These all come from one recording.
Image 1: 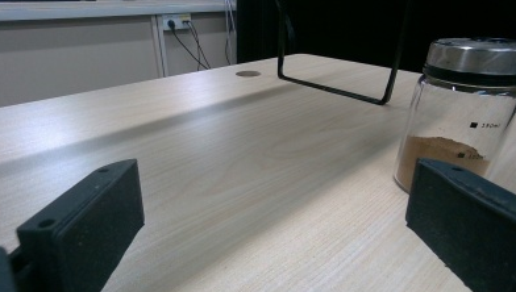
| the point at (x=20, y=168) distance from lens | 0.25 m. |
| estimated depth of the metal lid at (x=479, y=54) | 0.16 m. |
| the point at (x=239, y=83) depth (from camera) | 0.49 m. |
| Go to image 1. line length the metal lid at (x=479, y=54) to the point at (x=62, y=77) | 1.63 m. |
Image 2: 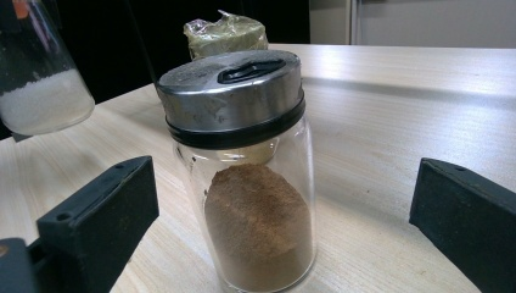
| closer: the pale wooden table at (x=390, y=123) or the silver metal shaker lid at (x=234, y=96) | The silver metal shaker lid. |
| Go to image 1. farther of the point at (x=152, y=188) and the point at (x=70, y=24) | The point at (x=70, y=24). |
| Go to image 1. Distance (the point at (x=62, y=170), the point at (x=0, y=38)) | 1.38 m. |
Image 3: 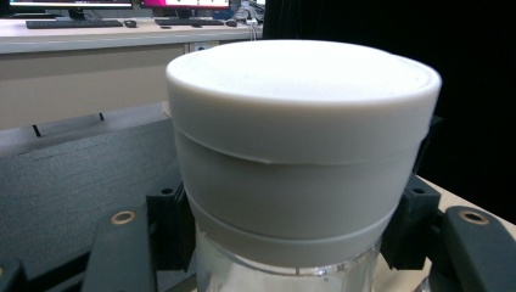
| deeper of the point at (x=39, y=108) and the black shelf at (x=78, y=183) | The point at (x=39, y=108). |
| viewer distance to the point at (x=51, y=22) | 1.36 m. |
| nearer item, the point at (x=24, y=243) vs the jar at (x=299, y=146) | The jar at (x=299, y=146). |
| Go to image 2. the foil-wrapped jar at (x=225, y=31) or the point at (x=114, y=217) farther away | The foil-wrapped jar at (x=225, y=31). |
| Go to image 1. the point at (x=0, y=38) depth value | 1.17 m. |
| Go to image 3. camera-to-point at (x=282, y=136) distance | 0.04 m. |
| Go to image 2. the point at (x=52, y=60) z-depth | 0.22 m. |
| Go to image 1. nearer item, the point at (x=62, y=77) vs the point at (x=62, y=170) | The point at (x=62, y=170). |
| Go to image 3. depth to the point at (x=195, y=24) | 1.72 m. |
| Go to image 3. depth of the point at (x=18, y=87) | 1.21 m. |
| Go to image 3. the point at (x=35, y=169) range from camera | 0.22 m. |
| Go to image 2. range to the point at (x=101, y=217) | 0.06 m. |
